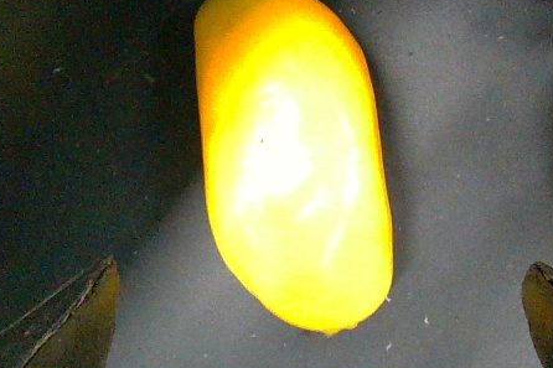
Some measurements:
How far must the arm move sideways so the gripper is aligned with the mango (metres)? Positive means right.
-0.005
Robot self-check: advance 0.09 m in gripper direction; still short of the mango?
no
